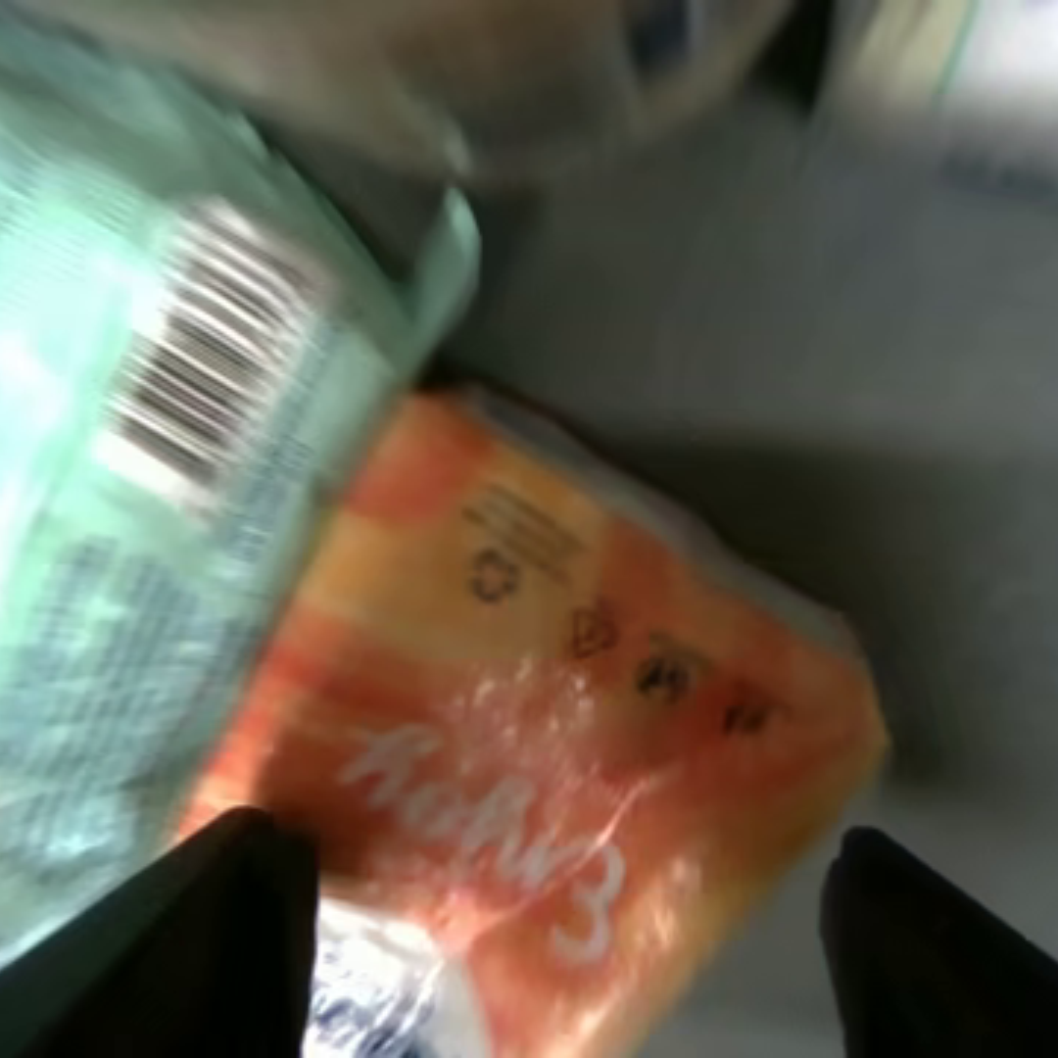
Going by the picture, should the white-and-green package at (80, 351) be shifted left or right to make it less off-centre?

right

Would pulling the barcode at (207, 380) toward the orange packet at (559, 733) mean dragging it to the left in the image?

no

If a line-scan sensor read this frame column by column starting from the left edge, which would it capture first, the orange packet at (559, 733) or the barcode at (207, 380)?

the barcode

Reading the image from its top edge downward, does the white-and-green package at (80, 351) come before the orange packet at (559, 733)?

yes

